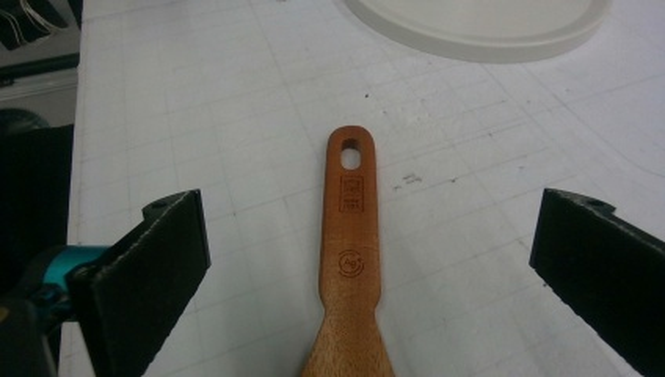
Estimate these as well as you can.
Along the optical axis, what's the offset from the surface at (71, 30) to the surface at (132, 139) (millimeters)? About -1153 millimetres.
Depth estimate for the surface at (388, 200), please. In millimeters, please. About 165 millimetres.
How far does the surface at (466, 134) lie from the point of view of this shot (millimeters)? About 188 millimetres.
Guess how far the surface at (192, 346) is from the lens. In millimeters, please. About 129 millimetres.
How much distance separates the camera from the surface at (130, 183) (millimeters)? About 171 millimetres.
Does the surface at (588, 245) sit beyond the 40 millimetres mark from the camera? Yes.
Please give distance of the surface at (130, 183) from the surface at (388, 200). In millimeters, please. About 129 millimetres.
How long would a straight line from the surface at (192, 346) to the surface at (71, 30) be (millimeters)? About 1701 millimetres.
